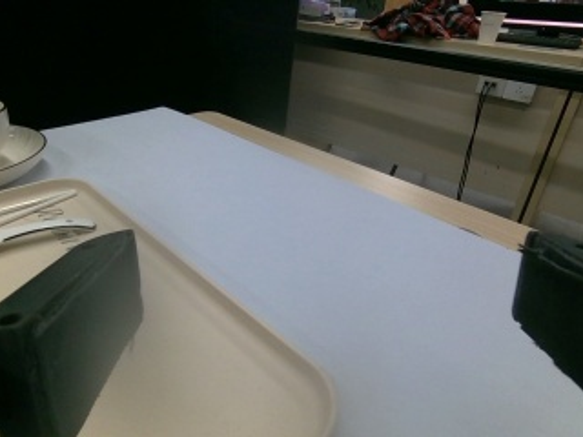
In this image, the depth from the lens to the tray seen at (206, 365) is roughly 9 inches.
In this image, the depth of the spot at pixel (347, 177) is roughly 21 inches.
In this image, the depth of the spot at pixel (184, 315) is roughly 11 inches.
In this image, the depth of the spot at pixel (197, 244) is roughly 14 inches.
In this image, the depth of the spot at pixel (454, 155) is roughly 60 inches.
